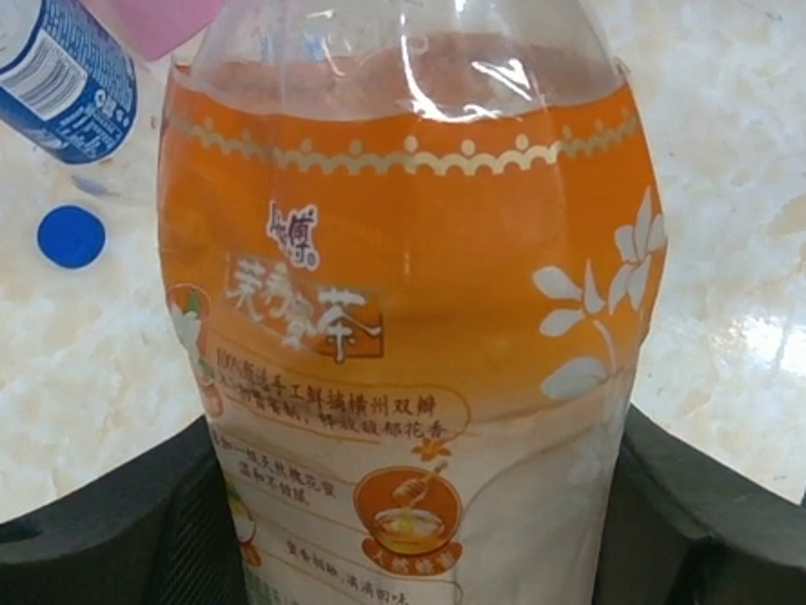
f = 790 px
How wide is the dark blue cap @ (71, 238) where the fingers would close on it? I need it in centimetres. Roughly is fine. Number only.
3
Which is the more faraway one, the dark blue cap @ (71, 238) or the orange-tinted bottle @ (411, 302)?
dark blue cap
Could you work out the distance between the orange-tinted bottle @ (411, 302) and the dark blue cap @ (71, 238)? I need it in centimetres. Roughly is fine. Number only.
36
